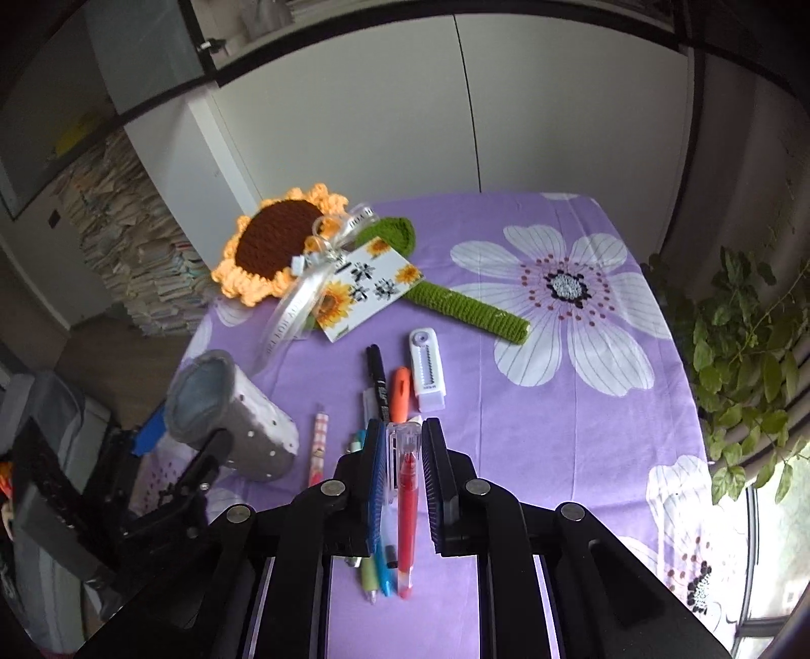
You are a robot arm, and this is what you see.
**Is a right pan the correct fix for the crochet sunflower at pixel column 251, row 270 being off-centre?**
no

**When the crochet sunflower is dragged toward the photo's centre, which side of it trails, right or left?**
left

